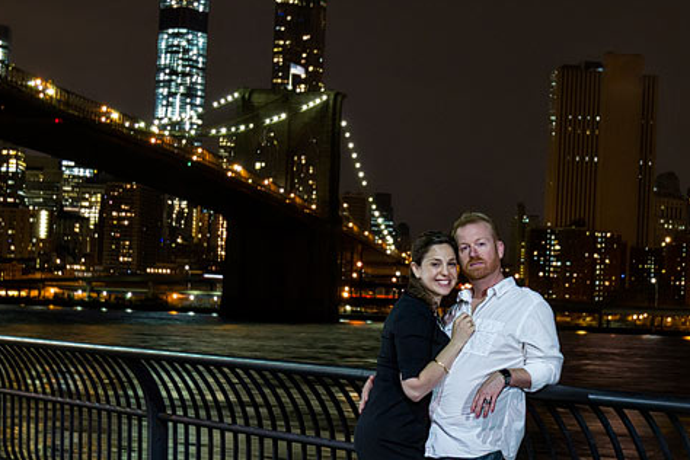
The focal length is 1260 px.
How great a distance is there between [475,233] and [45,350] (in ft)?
14.2

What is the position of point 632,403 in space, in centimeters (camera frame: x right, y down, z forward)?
(104, 64, 470)

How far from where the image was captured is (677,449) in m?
20.2

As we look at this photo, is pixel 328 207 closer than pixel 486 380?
No

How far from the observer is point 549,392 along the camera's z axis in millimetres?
4664

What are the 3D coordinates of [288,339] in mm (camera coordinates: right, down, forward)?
(-2504, 4900, 55915)

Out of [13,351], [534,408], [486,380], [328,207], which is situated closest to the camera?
[486,380]

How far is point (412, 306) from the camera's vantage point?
13.8 feet

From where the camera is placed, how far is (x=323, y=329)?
2711 inches

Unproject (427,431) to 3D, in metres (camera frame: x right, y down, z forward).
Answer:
(0.28, 0.69, 4.31)

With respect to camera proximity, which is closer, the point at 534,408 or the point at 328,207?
the point at 534,408

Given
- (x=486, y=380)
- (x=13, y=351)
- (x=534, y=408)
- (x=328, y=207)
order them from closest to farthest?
(x=486, y=380) < (x=534, y=408) < (x=13, y=351) < (x=328, y=207)

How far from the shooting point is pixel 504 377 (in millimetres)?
4088

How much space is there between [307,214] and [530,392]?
70.1 m

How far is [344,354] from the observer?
46580 mm

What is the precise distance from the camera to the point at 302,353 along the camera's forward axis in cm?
4543

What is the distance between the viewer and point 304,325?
238ft

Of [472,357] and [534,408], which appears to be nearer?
[472,357]

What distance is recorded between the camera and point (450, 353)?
407cm

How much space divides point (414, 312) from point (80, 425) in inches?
195

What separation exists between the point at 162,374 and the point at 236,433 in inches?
32.6

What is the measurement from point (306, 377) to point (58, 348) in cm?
202

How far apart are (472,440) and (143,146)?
2197 inches
